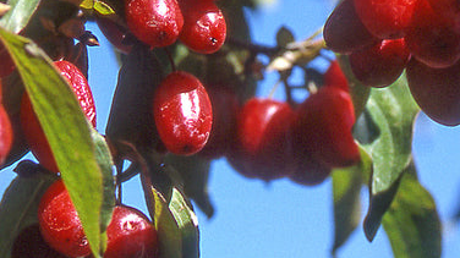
(1) Estimate the glossy red fruit at (37, 129)'s real width, not how big it looks in the image.
Solution: 13 millimetres
(2) Tell me the distance between the camera and the cluster of red berries at (428, 31).
Solution: 250 millimetres
(3) distance the glossy red fruit at (37, 129) and the cluster of red berries at (428, 31)
Solution: 70 millimetres
